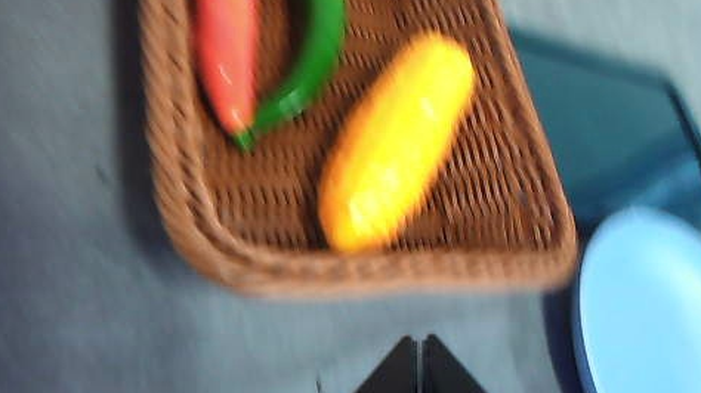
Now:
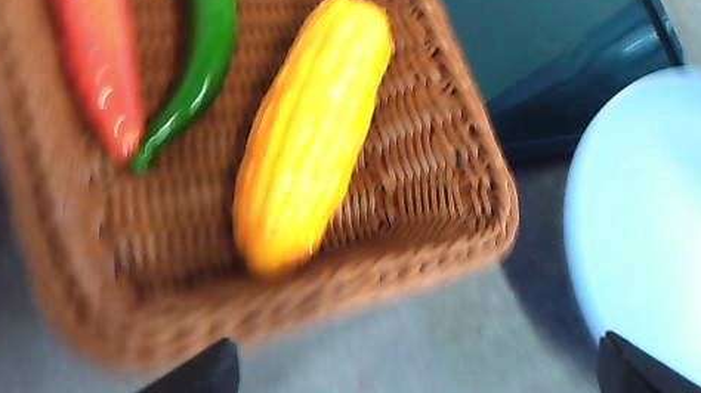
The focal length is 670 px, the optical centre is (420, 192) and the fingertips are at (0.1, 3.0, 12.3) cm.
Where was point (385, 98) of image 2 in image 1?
[458, 128]
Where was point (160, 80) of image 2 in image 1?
[267, 79]
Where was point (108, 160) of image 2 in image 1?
[219, 132]
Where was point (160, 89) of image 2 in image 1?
[266, 86]
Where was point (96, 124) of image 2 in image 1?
[216, 96]
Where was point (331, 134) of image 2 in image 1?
[415, 140]
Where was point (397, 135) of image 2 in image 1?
[464, 163]
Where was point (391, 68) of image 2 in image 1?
[469, 101]
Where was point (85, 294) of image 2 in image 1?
[205, 213]
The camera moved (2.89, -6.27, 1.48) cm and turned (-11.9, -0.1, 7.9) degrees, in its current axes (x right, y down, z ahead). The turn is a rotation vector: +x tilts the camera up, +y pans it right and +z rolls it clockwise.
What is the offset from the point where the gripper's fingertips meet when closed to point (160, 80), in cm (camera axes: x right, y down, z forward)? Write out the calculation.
In image 1: (267, 79)
Lens distortion: small
With the camera's turn undone = (267, 79) rotated by (11.9, 0.1, -7.9) degrees = (235, -47)
Parallax in y = -47 - 80 = -127 px
Pixels from centre = -47 - 192 = -239 px
Depth = (focal length * move down - pixels from centre * move ahead) / parallax = (670 * (-6.27) - (-239) * 1.48) / (-127) = (-4200.9 - (-353.72)) / (-127) = -3847.18 / (-127) = 30.3 cm
Right of the camera = (x - centre x) * depth / focal length = (160 - 420) * 30.3 / 670 = -11.8 cm
Down from the camera = (y - centre y) * depth / focal length = (80 - 192) * 30.3 / 670 = -5.1 cm
Offset = (right, down, depth) - fingertips = (-11.8, -5.1, 30.3) - (0.1, 3.0, 12.3) = (-11.9, -8.1, 18.0) cm
Is that point where the fingertips would close? no
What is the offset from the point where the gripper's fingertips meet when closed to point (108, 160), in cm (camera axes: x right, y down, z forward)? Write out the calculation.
In image 1: (219, 132)
Lens distortion: small
With the camera's turn undone = (219, 132) rotated by (11.9, 0.1, -7.9) degrees = (196, 17)
Parallax in y = 17 - 160 = -143 px
Pixels from centre = 17 - 192 = -175 px
Depth = (focal length * move down - pixels from centre * move ahead) / parallax = (670 * (-6.27) - (-175) * 1.48) / (-143) = (-4200.9 - (-259)) / (-143) = -3941.9 / (-143) = 27.6 cm
Right of the camera = (x - centre x) * depth / focal length = (108 - 420) * 27.6 / 670 = -12.9 cm
Down from the camera = (y - centre y) * depth / focal length = (160 - 192) * 27.6 / 670 = -1.3 cm
Offset = (right, down, depth) - fingertips = (-12.9, -1.3, 27.6) - (0.1, 3.0, 12.3) = (-13.0, -4.3, 15.3) cm
Is that point where the fingertips would close? no
